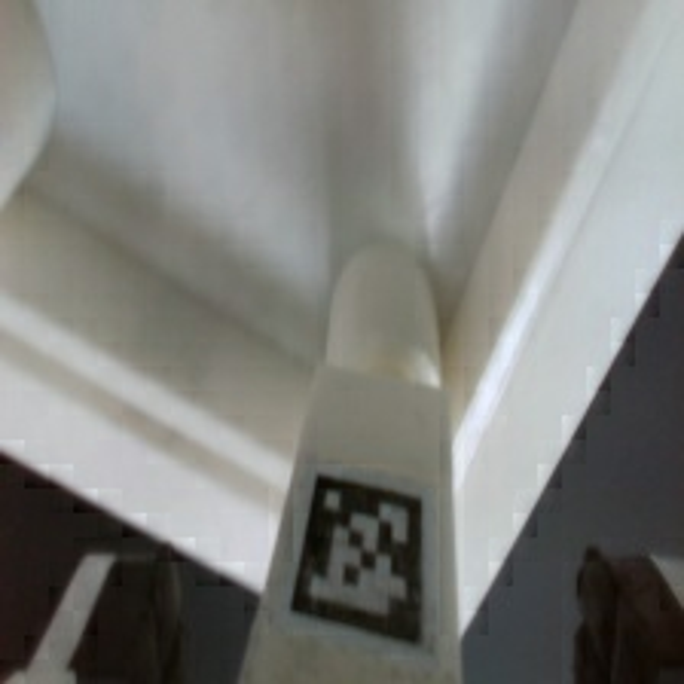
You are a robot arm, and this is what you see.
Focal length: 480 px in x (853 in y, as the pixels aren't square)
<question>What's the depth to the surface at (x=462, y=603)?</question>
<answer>15.1 cm</answer>
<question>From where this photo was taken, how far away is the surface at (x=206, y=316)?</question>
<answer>13.5 cm</answer>
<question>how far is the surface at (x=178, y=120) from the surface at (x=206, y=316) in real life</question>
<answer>3.1 cm</answer>
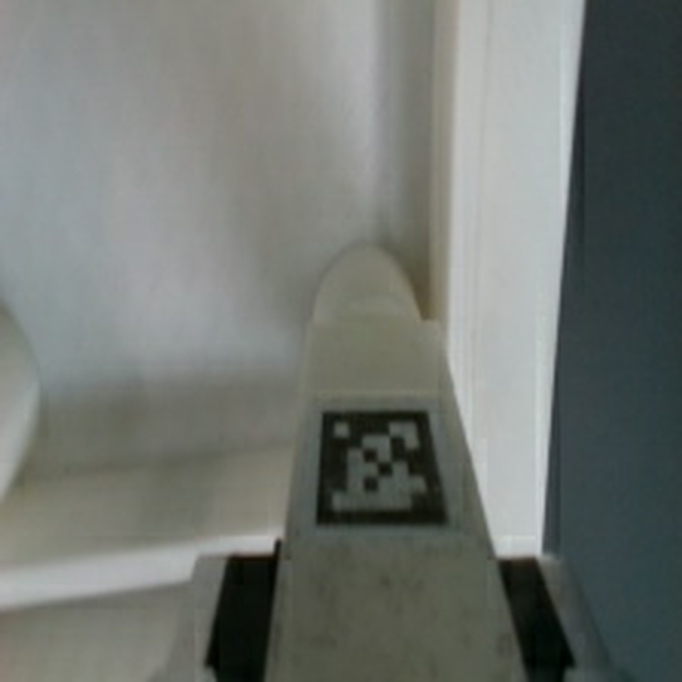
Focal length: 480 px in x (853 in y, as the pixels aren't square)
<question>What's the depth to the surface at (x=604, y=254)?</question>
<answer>14.5 cm</answer>
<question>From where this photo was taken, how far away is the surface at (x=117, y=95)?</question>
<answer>12.6 cm</answer>
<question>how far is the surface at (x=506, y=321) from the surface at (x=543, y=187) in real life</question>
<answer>2.0 cm</answer>
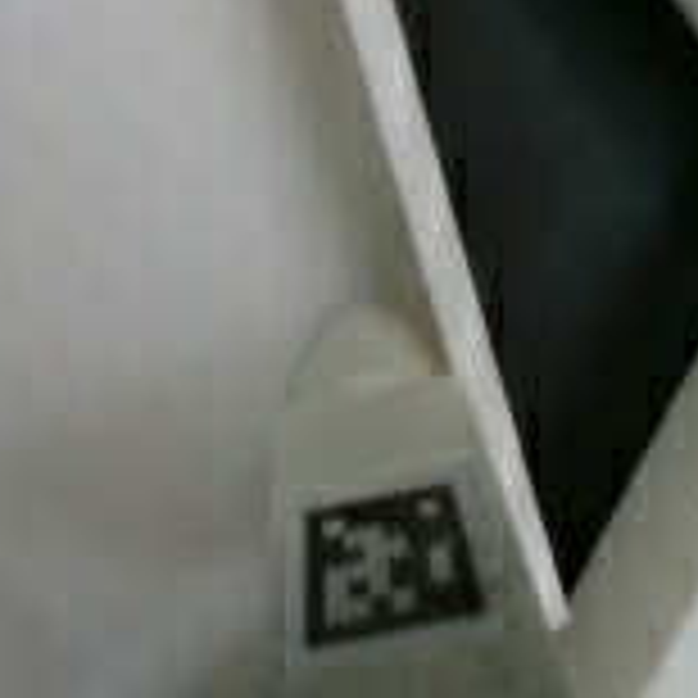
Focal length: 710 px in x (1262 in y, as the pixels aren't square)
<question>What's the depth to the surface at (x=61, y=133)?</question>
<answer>11.4 cm</answer>
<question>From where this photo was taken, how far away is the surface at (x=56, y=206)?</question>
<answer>11.6 cm</answer>
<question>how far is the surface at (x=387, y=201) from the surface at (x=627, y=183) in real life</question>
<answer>4.6 cm</answer>
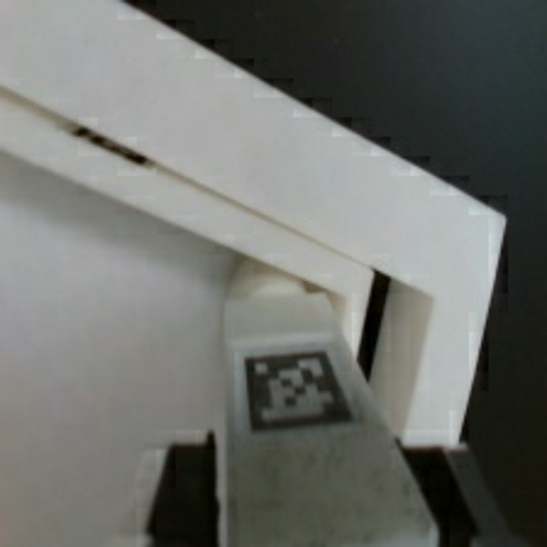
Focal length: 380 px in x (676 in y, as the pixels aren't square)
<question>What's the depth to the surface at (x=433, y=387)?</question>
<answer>12.6 cm</answer>
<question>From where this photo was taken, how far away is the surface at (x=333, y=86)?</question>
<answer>13.7 cm</answer>
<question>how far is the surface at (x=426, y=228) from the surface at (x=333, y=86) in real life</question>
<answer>4.4 cm</answer>
